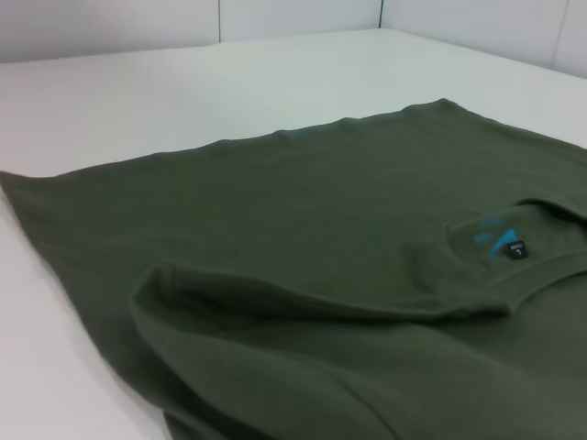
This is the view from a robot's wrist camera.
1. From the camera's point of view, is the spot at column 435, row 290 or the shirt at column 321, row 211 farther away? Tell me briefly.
The shirt at column 321, row 211 is further.
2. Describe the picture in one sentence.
A dark green piece of fabric, partly folded and rumpled, lies on a white surface, with a small black item and blue marks on it at the right.
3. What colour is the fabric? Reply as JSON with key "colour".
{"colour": "dark green"}
